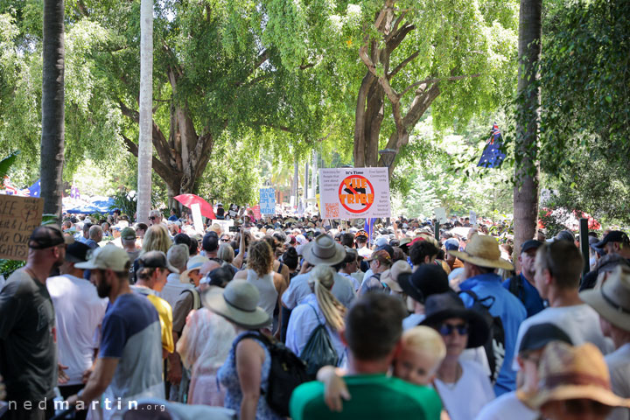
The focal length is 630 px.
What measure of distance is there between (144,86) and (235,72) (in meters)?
7.64

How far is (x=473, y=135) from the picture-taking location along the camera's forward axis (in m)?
63.3

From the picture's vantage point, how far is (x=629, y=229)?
730 inches

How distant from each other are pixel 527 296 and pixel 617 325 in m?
2.31

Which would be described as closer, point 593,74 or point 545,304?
point 545,304

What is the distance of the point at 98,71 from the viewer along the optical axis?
22891mm

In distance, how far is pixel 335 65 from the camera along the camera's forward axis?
803 inches

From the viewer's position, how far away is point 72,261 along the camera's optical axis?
5.36 meters

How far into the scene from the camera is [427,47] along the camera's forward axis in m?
15.5

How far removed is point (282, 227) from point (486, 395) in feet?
62.5

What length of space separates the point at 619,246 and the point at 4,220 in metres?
6.97

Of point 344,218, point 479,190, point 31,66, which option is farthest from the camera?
point 479,190

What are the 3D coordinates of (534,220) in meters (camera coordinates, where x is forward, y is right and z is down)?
(9.05, 3.13, 0.14)

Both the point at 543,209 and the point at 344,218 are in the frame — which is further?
the point at 543,209

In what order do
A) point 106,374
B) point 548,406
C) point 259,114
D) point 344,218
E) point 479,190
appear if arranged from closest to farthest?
point 548,406
point 106,374
point 344,218
point 259,114
point 479,190

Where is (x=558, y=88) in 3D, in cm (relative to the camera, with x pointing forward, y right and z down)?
(777, 299, -149)

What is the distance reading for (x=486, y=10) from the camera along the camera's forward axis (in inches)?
727

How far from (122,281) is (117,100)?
22.6 meters

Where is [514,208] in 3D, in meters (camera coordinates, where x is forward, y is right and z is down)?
(9.24, 2.92, -0.02)

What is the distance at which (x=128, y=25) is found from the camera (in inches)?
938

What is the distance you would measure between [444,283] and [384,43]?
14411 millimetres

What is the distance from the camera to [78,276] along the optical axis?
217 inches

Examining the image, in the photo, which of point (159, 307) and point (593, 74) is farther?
point (593, 74)
